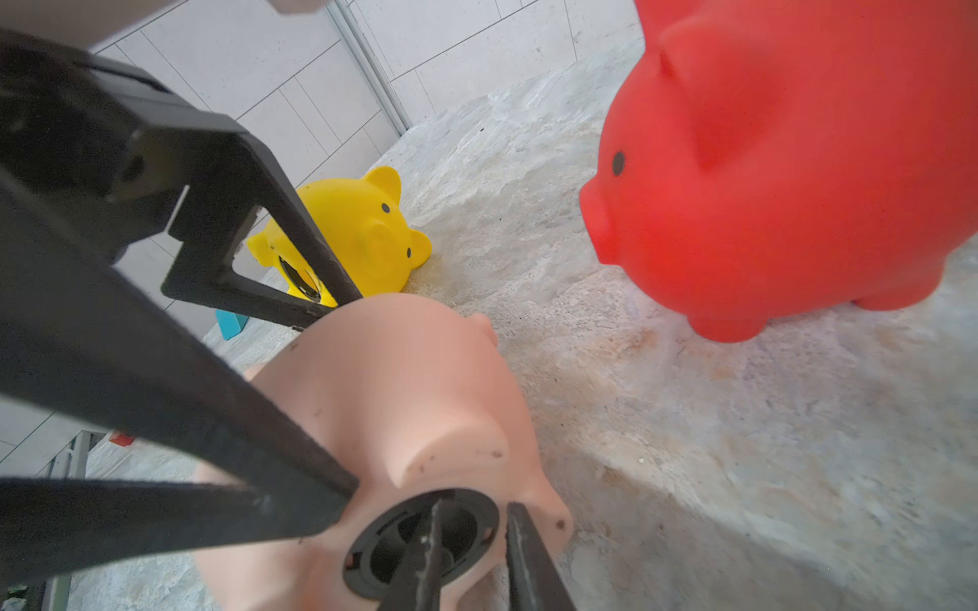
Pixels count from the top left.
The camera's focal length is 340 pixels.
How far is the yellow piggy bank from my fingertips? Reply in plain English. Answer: I'd put it at 0.204 meters.
